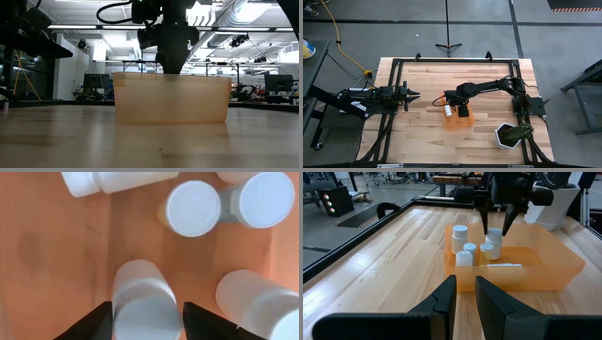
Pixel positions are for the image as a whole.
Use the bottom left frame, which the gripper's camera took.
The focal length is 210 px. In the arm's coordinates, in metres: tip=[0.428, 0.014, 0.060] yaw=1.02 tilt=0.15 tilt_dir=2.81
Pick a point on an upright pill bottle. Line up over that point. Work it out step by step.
Upright pill bottle: at (142, 310)
Where the gripper would land: (151, 309)
Offset right in the image ≈ -0.005 m
Offset up in the image ≈ 0.006 m
Image right, in the arm's axes = (cos(yaw), sin(yaw)) = (cos(1.02), sin(1.02)) = (0.523, 0.852)
Image up, in the arm's axes = (-sin(yaw), cos(yaw)) = (-0.852, 0.523)
Move = offset right × image right + offset up × image up = -0.005 × (0.523, 0.852) + 0.006 × (-0.852, 0.523) = (-0.008, -0.001) m
Goal = tip + move = (0.428, 0.014) + (-0.008, -0.001) = (0.420, 0.013) m
Distance to move = √((-0.008)² + (-0.001)²) = 0.008 m
Lined up before moving (within 0.02 m)? 0.008 < 0.02, so yes
